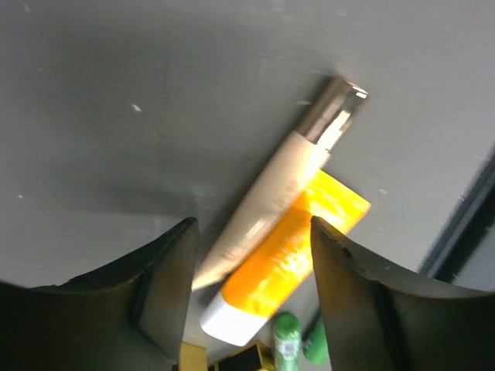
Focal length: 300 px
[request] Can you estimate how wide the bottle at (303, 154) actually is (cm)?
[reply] around 2.0 cm
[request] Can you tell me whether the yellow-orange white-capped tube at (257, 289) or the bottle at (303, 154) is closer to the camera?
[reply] the bottle
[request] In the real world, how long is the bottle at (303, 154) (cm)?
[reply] around 12.5 cm
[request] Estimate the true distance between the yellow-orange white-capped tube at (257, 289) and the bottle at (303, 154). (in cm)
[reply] around 8.1 cm
